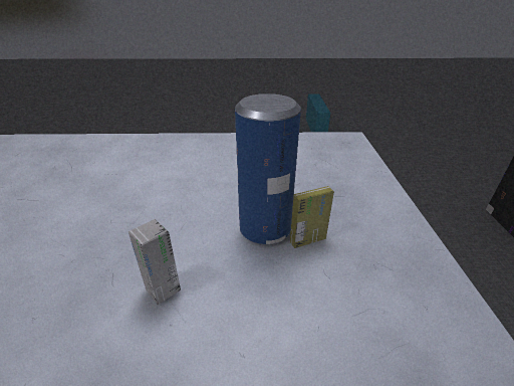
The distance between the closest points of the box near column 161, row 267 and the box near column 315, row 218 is 11.1 centimeters.
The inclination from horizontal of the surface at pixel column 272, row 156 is 90°.
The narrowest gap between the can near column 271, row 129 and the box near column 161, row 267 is 7.9 centimeters.
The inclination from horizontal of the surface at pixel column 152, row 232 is 1°.
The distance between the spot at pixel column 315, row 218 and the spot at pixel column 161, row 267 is 14.2 centimeters.
